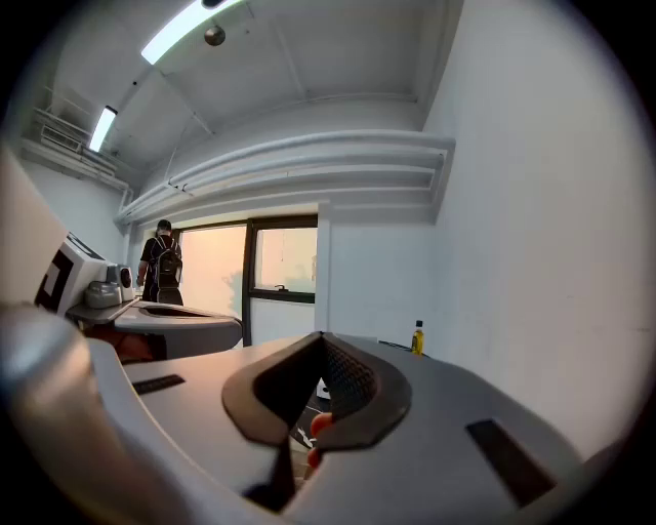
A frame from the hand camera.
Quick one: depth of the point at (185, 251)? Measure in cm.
Estimated at 211.5 centimeters.
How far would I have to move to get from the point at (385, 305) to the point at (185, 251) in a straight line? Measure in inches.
They're about 121.9 inches apart.
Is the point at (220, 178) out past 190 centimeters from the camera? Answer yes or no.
No.
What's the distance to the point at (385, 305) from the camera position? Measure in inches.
It's 48.2 inches away.
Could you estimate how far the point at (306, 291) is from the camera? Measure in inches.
Around 66.1 inches.
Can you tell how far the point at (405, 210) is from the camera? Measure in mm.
About 1266 millimeters.
